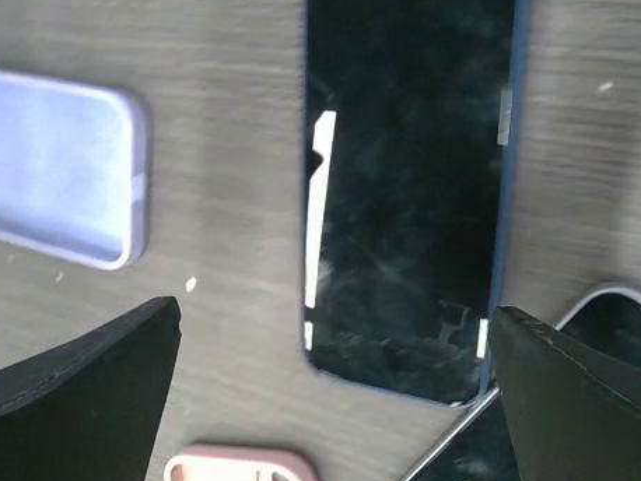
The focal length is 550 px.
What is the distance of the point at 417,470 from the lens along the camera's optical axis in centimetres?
20.1

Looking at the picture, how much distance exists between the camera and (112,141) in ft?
0.78

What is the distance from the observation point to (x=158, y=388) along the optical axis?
5.32 inches

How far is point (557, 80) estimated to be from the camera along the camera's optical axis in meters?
0.16

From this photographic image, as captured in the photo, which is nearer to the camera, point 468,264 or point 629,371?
point 629,371

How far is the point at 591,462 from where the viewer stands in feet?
0.29

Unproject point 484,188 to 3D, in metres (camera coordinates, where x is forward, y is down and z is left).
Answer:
(0.169, -0.016, -0.051)

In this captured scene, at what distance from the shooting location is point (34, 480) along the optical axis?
8.2 cm

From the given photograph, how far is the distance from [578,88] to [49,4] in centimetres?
21.6

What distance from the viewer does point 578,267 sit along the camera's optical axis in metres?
0.17

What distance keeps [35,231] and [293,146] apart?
0.15 m

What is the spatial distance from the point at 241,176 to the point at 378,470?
129mm

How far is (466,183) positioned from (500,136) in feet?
0.06

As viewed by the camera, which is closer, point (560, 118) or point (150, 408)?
point (150, 408)

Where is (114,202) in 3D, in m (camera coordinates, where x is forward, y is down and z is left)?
(0.243, -0.017, 0.090)

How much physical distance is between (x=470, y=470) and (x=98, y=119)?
0.20 m

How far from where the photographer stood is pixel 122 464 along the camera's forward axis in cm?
11.3

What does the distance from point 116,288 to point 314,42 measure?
0.484ft

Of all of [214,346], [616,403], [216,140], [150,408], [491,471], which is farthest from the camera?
[214,346]

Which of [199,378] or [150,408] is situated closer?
[150,408]

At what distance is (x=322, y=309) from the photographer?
0.670ft

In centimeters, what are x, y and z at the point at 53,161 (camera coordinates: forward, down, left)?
(25.4, -3.6, 12.1)

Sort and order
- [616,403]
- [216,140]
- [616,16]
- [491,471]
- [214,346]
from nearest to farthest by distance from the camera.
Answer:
[616,403] < [616,16] < [491,471] < [216,140] < [214,346]
